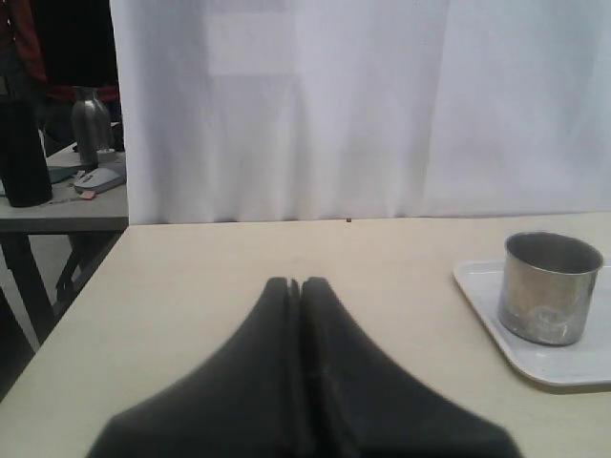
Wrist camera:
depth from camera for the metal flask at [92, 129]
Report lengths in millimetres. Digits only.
1029
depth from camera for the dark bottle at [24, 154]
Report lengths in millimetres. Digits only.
848
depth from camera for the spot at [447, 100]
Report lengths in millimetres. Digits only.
631
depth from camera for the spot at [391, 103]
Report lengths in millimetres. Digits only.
628
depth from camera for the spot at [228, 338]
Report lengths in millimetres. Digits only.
448
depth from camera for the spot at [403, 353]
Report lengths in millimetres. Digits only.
425
